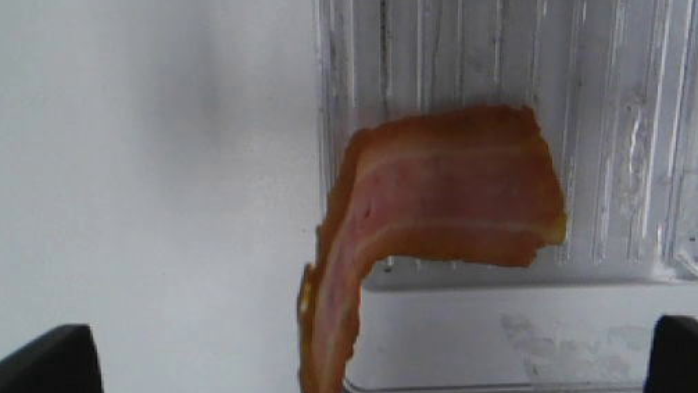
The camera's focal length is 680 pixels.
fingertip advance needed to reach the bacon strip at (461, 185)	9 cm
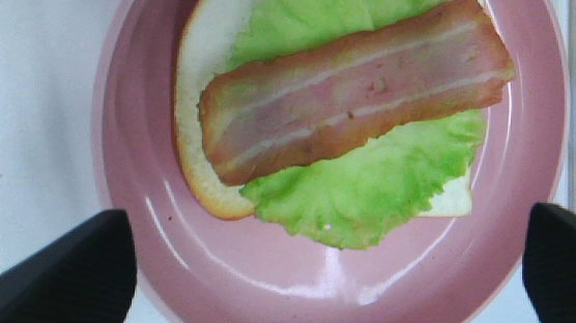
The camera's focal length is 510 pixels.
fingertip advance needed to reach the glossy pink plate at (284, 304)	8 cm
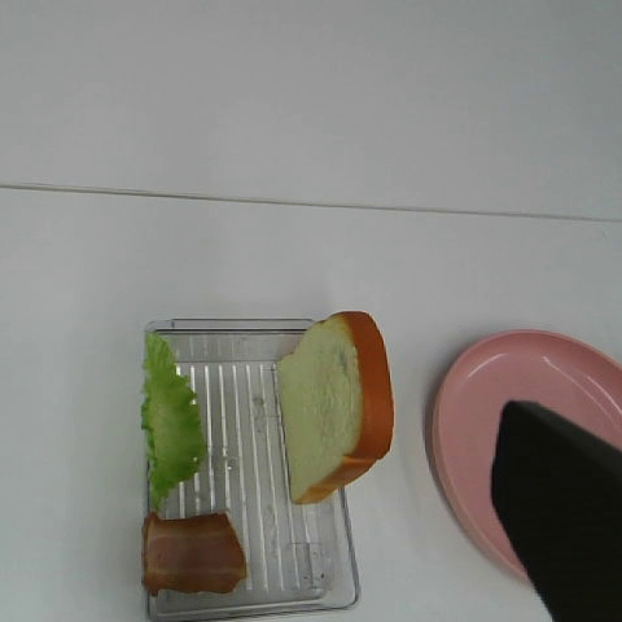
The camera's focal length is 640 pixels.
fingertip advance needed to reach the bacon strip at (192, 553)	24 cm
